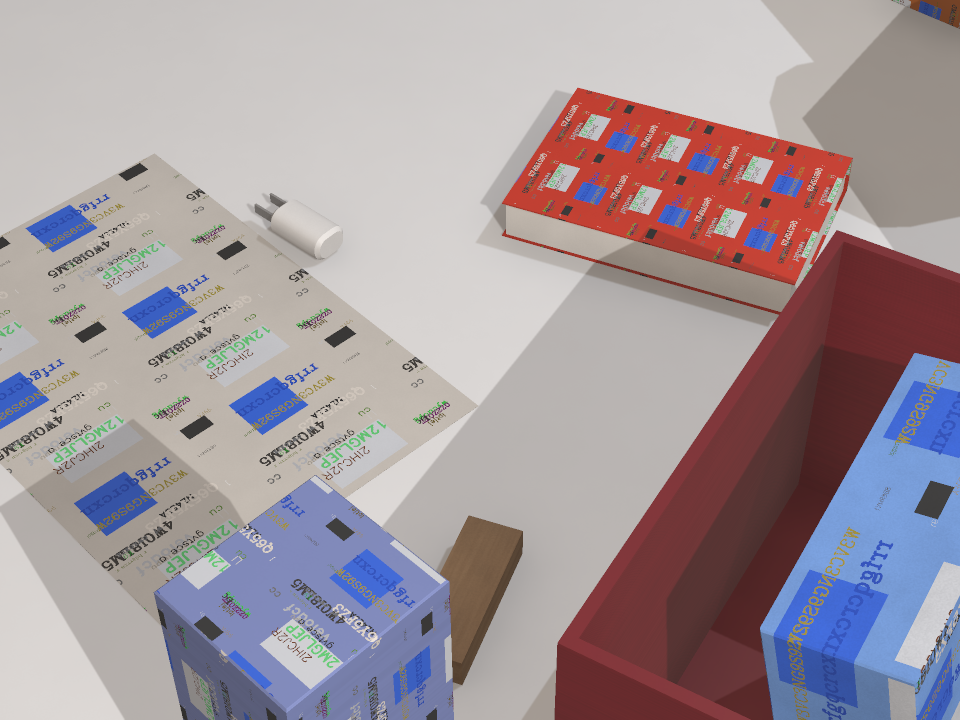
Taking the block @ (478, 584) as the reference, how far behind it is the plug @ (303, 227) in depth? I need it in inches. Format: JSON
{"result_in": 7.2}
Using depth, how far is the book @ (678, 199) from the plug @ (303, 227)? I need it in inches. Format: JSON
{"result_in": 8.6}
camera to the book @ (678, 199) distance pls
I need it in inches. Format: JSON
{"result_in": 40.5}
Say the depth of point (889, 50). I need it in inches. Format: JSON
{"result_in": 46.2}
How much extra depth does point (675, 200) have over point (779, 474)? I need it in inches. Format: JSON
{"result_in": 6.9}
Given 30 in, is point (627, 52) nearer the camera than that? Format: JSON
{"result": false}
